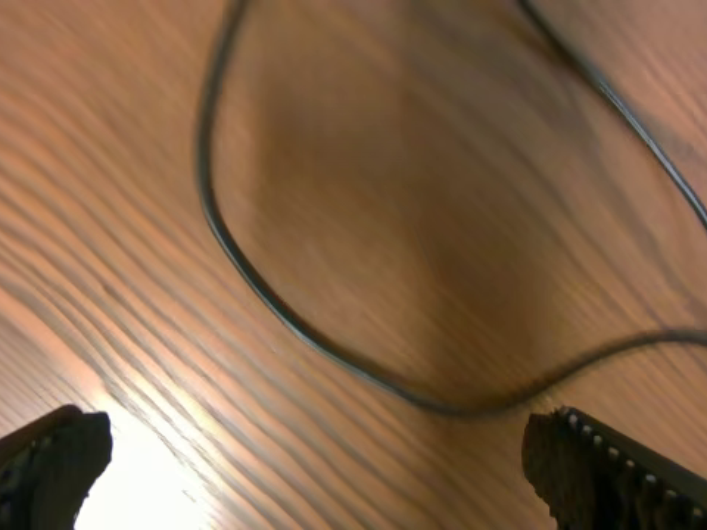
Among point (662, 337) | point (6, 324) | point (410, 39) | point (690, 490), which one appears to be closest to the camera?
point (690, 490)

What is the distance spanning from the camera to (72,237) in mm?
208

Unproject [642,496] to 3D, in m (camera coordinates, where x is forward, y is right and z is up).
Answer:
(0.071, 0.041, -0.033)

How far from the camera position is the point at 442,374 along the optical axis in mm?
237

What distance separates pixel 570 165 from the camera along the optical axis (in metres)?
0.25

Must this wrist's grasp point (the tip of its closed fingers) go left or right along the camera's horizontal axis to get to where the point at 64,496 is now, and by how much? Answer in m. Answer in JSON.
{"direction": "left", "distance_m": 0.045}

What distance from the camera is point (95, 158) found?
8.28 inches

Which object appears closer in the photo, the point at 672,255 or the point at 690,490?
the point at 690,490

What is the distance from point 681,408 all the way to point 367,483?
169mm

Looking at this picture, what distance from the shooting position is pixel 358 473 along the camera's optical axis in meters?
0.23

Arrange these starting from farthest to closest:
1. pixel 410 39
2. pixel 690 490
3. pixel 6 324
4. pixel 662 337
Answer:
1. pixel 662 337
2. pixel 410 39
3. pixel 6 324
4. pixel 690 490

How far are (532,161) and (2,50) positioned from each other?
10.10 inches

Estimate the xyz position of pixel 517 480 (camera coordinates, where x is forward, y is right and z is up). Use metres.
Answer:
(0.243, 0.081, -0.107)

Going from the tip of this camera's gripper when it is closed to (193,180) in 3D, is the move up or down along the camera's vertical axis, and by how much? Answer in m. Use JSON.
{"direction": "up", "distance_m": 0.073}

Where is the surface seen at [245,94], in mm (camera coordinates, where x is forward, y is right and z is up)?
(223, -51, 80)

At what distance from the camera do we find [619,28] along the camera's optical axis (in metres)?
0.26

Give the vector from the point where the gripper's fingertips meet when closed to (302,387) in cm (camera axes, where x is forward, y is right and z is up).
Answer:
(13.0, -1.7, -2.4)

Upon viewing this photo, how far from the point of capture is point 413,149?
237 millimetres

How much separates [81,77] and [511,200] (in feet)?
0.70

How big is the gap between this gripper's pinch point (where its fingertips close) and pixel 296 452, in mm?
141

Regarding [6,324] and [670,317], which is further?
[670,317]

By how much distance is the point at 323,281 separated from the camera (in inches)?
8.95

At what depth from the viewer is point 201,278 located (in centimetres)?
21.8

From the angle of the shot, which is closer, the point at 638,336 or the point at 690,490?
the point at 690,490

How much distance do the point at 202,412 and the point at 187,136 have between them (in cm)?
12.9

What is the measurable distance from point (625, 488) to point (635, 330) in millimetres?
208
